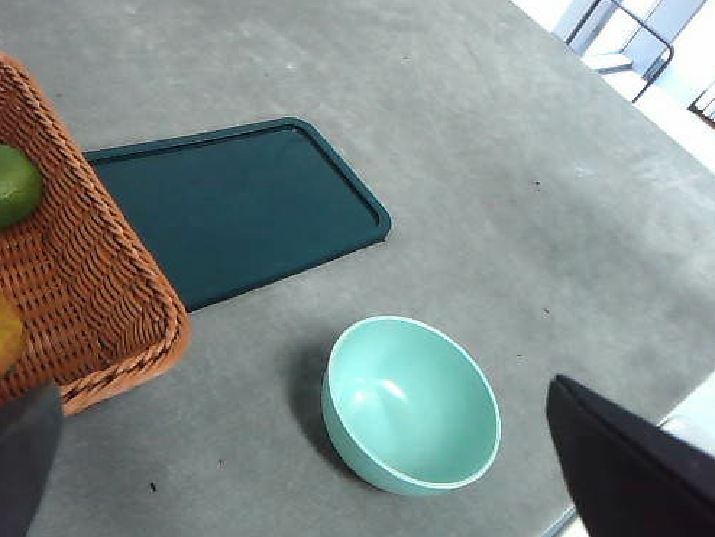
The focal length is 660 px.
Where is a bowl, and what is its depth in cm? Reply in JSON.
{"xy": [410, 411], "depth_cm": 47.6}
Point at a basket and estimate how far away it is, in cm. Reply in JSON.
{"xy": [104, 319], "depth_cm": 41.3}
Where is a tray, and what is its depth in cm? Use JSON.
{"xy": [236, 209], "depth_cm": 55.0}
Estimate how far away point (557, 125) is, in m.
0.88
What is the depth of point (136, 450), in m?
0.39
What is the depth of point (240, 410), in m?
0.43
